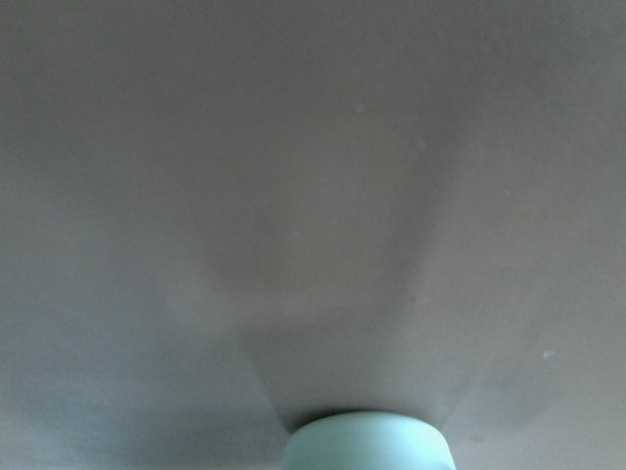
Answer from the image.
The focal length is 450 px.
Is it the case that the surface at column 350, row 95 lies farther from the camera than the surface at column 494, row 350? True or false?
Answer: False.
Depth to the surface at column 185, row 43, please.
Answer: In this image, the depth of the surface at column 185, row 43 is roughly 6.0 cm.
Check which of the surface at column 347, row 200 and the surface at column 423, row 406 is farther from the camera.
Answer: In this photo, of the surface at column 347, row 200 and the surface at column 423, row 406, the more distant one is the surface at column 423, row 406.
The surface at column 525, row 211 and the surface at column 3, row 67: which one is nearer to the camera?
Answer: Looking at the surface at column 525, row 211 and the surface at column 3, row 67, what sits nearer the lens is the surface at column 3, row 67.
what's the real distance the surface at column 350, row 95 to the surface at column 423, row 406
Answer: As the crow flies, the surface at column 350, row 95 to the surface at column 423, row 406 is 11.6 cm.
